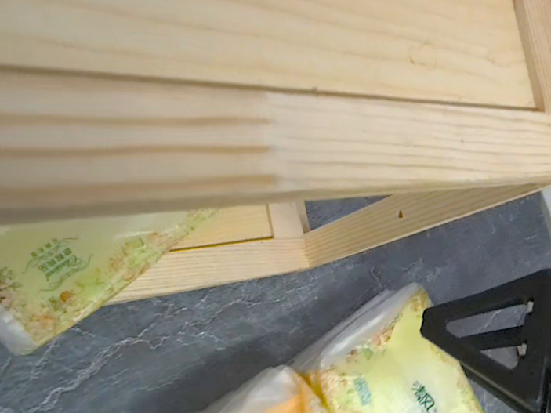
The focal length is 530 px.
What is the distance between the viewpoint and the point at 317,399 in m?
0.289

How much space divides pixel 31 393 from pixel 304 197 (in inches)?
8.52

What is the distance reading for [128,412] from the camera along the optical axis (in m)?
0.288

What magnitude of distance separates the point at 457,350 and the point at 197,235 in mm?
147

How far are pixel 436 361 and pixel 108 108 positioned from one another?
0.913 ft

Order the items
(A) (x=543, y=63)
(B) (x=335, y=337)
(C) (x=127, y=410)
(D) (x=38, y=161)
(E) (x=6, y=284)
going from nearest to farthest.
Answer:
(D) (x=38, y=161) < (A) (x=543, y=63) < (E) (x=6, y=284) < (C) (x=127, y=410) < (B) (x=335, y=337)

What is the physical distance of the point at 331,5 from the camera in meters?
0.124

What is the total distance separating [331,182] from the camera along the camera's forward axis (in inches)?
4.34

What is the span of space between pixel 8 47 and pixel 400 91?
0.077 meters

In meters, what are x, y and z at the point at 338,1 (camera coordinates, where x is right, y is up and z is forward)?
(0.016, 0.044, 0.126)

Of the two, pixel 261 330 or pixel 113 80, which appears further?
pixel 261 330

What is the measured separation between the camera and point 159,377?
11.76 inches

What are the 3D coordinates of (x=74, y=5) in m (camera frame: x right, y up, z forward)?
(-0.030, 0.030, 0.100)

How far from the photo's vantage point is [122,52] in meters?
0.102

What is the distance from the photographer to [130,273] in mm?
239

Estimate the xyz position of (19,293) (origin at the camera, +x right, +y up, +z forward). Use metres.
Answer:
(-0.089, -0.031, 0.225)

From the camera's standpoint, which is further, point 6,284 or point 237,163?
point 6,284

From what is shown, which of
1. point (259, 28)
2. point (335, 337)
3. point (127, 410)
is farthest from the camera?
point (335, 337)

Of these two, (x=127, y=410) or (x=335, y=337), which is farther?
(x=335, y=337)

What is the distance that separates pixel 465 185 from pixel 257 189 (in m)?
0.058

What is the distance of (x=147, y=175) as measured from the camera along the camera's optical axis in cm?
9.5

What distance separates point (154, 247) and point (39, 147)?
15.6 cm

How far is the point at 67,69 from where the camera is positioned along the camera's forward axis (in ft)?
0.319
